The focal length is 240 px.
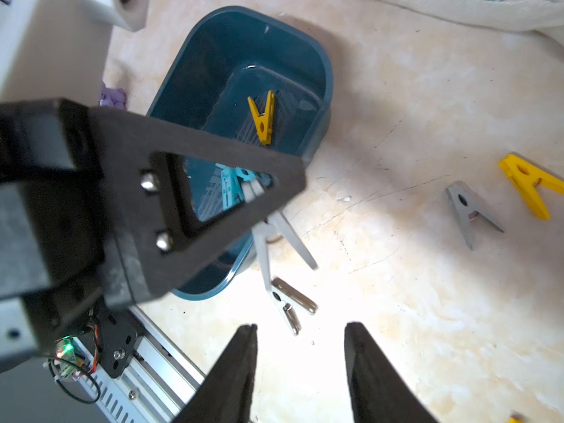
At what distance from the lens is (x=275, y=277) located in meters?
0.259

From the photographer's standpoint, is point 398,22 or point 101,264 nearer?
point 101,264

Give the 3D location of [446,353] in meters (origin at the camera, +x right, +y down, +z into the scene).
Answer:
(0.147, 0.117, 0.202)

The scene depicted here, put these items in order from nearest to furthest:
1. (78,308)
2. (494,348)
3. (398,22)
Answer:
(78,308)
(494,348)
(398,22)

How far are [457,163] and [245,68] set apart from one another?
9.65 inches

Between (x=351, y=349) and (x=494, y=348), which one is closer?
(x=351, y=349)

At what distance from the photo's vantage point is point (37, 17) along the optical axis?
3.23 inches

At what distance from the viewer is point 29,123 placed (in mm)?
67

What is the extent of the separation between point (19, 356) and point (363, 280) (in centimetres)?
22.3

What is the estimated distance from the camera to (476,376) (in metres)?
0.194

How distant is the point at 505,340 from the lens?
189 millimetres

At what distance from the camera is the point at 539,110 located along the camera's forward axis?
0.190 meters

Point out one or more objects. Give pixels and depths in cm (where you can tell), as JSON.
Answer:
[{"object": "storage box", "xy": [326, 84], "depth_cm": 18.6}, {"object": "pale grey clothespin", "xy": [262, 243]}, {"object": "yellow clothespin", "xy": [262, 117], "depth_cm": 26.0}]

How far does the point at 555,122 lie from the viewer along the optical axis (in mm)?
186

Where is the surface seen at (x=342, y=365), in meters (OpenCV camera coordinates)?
(0.061, 0.140, 0.231)

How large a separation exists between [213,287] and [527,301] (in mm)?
266

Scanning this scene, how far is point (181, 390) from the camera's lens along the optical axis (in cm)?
28.6

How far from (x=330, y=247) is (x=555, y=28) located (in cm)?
23.3
